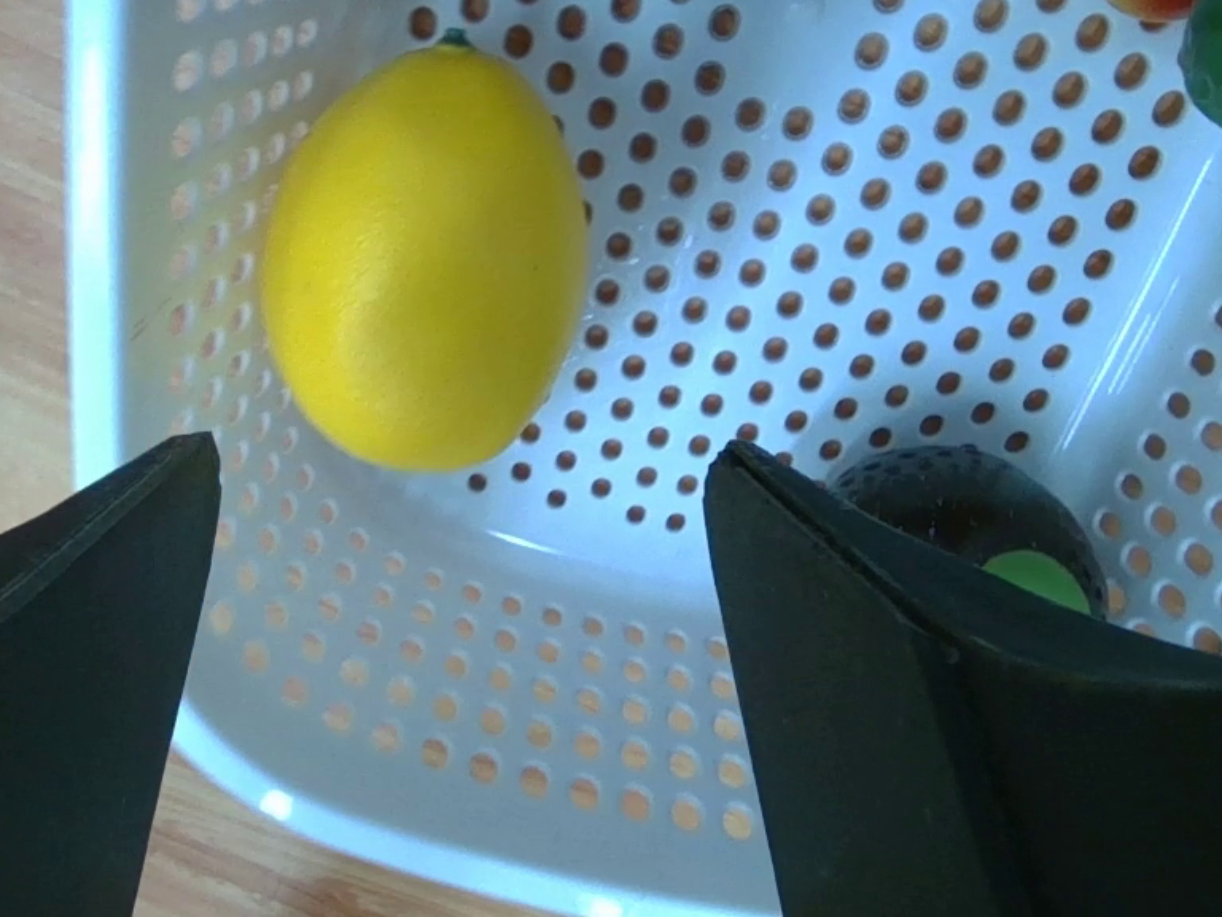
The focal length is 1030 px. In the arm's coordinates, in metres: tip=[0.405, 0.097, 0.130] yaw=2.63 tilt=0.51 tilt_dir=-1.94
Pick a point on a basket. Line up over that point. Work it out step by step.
Basket: pixel (941, 245)
Going straight down, the gripper lands at: (475, 349)
Error right in the picture ~ 0.104 m
Error up in the picture ~ 0.003 m
Picture right, in the arm's axes = (cos(yaw), sin(yaw)) = (cos(2.63), sin(2.63)) = (-0.872, 0.490)
Picture up, in the arm's axes = (-sin(yaw), cos(yaw)) = (-0.490, -0.872)
Move = error right * picture right + error up * picture up = 0.104 * (-0.872, 0.490) + 0.003 * (-0.490, -0.872) = (-0.092, 0.048) m
Target = tip + move = (0.405, 0.097) + (-0.092, 0.048) = (0.313, 0.145) m
Distance to move = sqrt((-0.092)**2 + 0.048**2) = 0.104 m
Lined up to begin with (within 0.02 m)? 0.104 >= 0.02, so no
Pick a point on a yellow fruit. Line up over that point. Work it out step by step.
Yellow fruit: pixel (425, 226)
Going straight down, the gripper lands at: (475, 349)
Error right in the picture ~ -0.008 m
Error up in the picture ~ 0.023 m
Picture right, in the arm's axes = (cos(yaw), sin(yaw)) = (cos(2.63), sin(2.63)) = (-0.872, 0.490)
Picture up, in the arm's axes = (-sin(yaw), cos(yaw)) = (-0.490, -0.872)
Move = error right * picture right + error up * picture up = -0.008 * (-0.872, 0.490) + 0.023 * (-0.490, -0.872) = (-0.004, -0.024) m
Target = tip + move = (0.405, 0.097) + (-0.004, -0.024) = (0.401, 0.073) m
Distance to move = sqrt((-0.004)**2 + (-0.024)**2) = 0.024 m
Lined up to begin with (within 0.02 m)? 0.024 >= 0.02, so no
